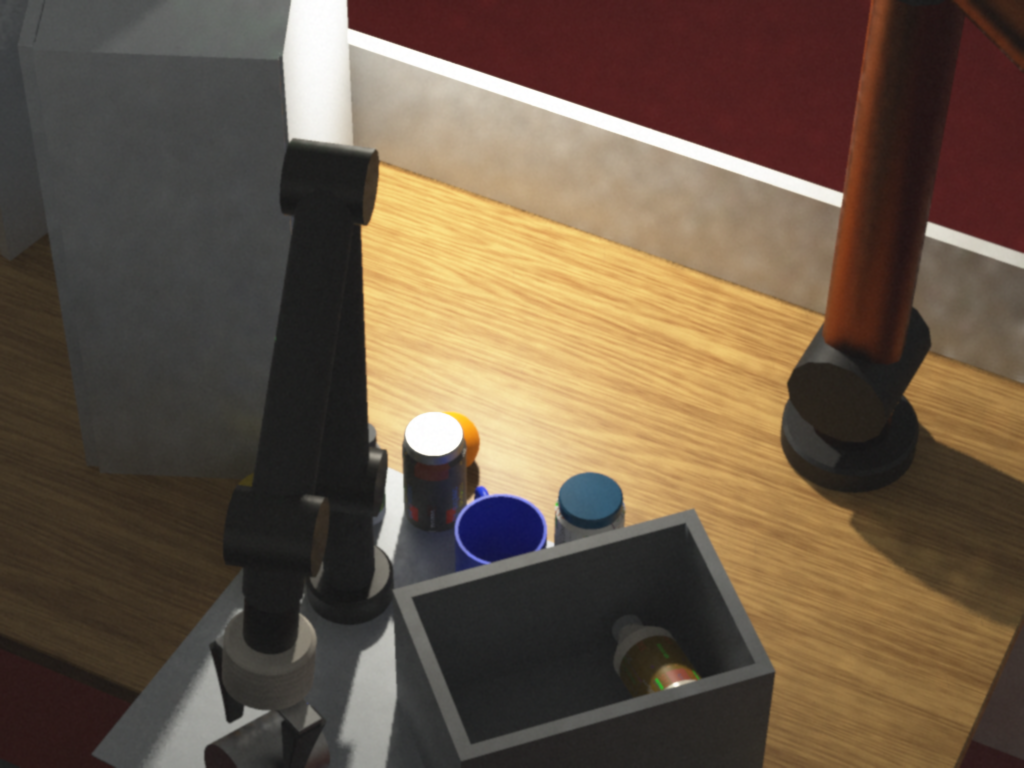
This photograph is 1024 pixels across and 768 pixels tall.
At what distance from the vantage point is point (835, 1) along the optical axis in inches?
173.15

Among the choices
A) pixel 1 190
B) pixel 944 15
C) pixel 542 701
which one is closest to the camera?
pixel 944 15

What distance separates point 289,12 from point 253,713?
0.682 metres

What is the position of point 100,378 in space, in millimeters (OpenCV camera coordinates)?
(-410, -5, 2794)

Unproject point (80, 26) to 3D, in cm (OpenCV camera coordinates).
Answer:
(-38.3, -31.8, 249.0)

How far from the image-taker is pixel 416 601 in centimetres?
259.6

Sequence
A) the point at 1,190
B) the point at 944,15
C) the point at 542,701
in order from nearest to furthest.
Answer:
1. the point at 944,15
2. the point at 542,701
3. the point at 1,190

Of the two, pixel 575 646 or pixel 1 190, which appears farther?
pixel 1 190

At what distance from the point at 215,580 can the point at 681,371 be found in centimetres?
55.7

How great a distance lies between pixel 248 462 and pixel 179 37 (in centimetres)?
55.7

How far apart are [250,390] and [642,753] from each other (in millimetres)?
556

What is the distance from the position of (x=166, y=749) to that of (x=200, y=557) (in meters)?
0.234

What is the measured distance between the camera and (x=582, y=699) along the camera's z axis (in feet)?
8.912

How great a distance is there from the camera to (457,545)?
2.731 m

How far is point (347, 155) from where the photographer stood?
2363mm

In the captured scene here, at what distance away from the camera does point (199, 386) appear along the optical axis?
279.6 centimetres

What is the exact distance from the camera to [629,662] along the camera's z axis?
8.690 feet

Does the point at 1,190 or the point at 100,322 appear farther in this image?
the point at 1,190

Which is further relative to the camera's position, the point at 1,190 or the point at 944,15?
the point at 1,190

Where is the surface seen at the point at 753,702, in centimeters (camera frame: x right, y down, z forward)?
(22.1, 29.1, 256.2)

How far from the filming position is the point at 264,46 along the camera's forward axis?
8.118 feet

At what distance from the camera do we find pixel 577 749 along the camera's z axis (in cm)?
251.9

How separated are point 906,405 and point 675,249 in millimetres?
334
